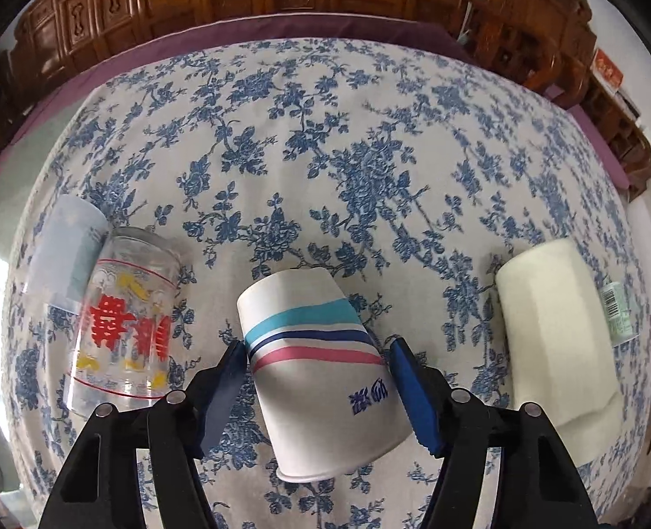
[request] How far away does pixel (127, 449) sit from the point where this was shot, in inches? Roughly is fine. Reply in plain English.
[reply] Pixel (127, 449) sits 2 inches from the camera.
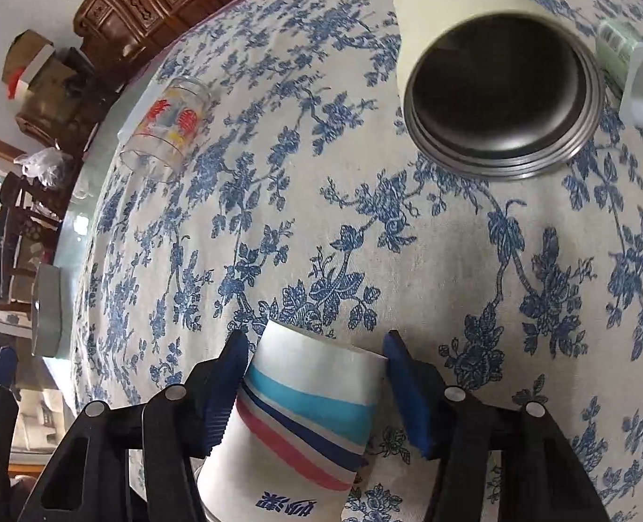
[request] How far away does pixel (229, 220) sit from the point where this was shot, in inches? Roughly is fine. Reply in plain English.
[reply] Pixel (229, 220) sits 8 inches from the camera.
